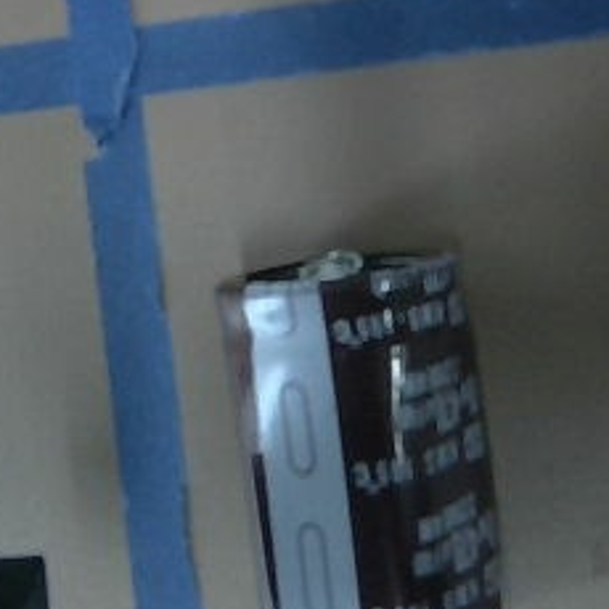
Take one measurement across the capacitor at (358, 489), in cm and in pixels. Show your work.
Real span ≈ 2.9 cm
Opposite edges: (252, 503), (491, 473)
Span in the image = √((491 - 252)² + (503 - 473)²) = 241 px
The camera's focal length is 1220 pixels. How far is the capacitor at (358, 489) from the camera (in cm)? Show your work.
Depth = focal length × real span / span in the image = 1220 × 2.9 / 241 = 14.7 cm
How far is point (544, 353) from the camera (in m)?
0.163
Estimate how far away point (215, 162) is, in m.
0.172
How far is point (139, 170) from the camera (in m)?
0.174
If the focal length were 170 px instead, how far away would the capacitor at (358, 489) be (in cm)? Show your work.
Depth = focal length × real span / span in the image = 170 × 2.9 / 241 = 2.0 cm
